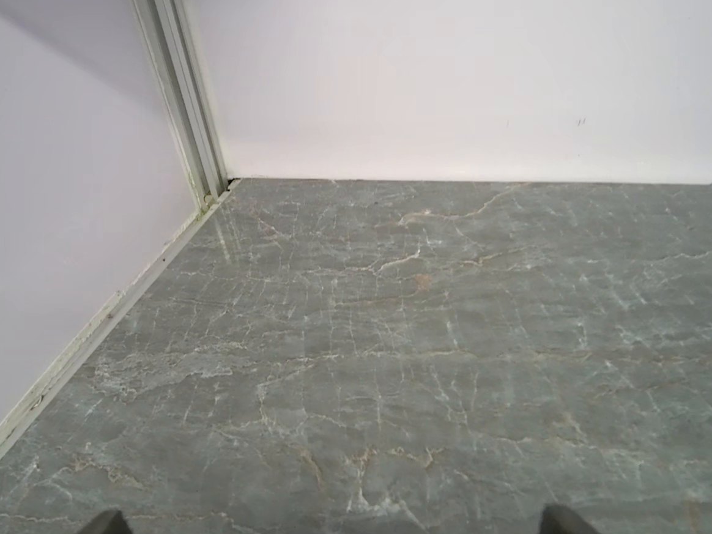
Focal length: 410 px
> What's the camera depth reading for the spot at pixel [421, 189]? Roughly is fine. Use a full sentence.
The z-distance from the camera to the spot at pixel [421, 189] is 42 cm.
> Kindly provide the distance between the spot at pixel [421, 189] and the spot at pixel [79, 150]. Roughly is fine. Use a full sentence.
distance from the spot at pixel [421, 189] to the spot at pixel [79, 150] is roughly 31 cm
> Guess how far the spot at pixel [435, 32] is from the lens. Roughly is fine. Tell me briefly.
The depth at the spot at pixel [435, 32] is 40 cm.
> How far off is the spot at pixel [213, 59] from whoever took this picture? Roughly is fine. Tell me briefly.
The depth at the spot at pixel [213, 59] is 44 cm.
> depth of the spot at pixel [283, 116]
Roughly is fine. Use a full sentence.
The picture puts the spot at pixel [283, 116] at a depth of 46 cm.
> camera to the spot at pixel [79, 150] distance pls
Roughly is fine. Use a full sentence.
The spot at pixel [79, 150] lies at roughly 34 cm from the camera.
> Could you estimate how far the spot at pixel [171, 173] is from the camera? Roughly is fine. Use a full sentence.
The spot at pixel [171, 173] is at a depth of 45 cm.
